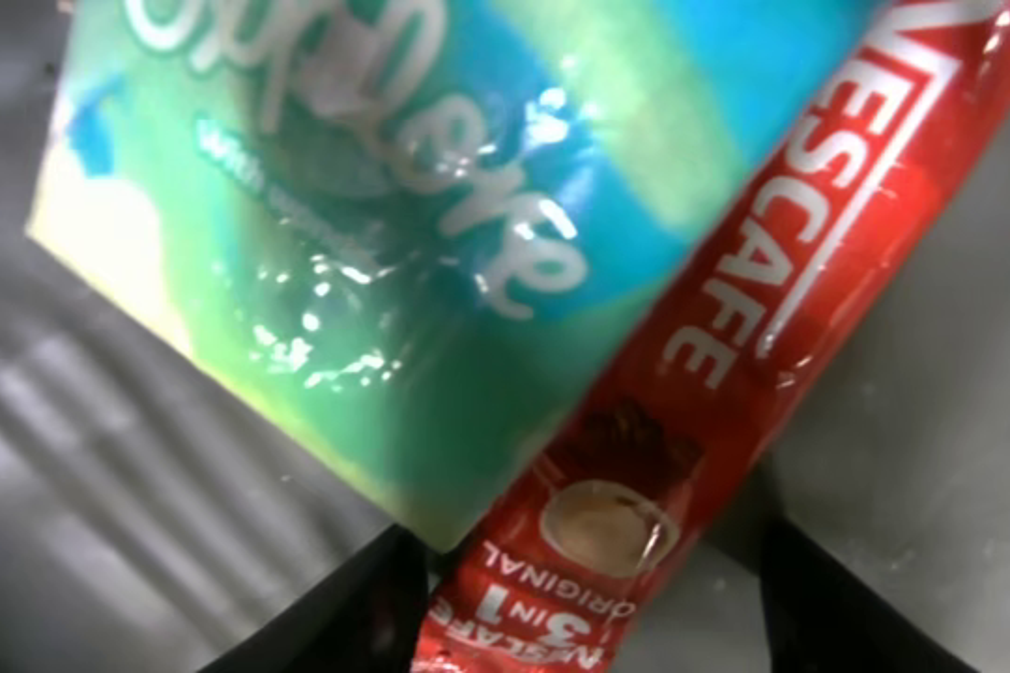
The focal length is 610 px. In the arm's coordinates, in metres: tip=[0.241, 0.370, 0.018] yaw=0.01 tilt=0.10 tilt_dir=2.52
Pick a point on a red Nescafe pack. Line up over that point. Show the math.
Red Nescafe pack: pixel (582, 541)
Going straight down, the gripper lands at: (587, 553)
Offset right in the picture ≈ 0.000 m
Offset up in the picture ≈ 0.008 m
Picture right, in the arm's axes = (cos(yaw), sin(yaw)) = (cos(0.01), sin(0.01)) = (1.000, 0.010)
Picture up, in the arm's axes = (-sin(yaw), cos(yaw)) = (-0.010, 1.000)
Move = offset right × picture right + offset up × picture up = 0.000 × (1.000, 0.010) + 0.008 × (-0.010, 1.000) = (0.000, 0.008) m
New position = tip + move = (0.241, 0.370) + (0.000, 0.008) = (0.241, 0.378) m
Distance to move = √(0.000² + 0.008²) = 0.008 m
Lined up to begin with (within 0.02 m)? 0.008 < 0.02, so yes
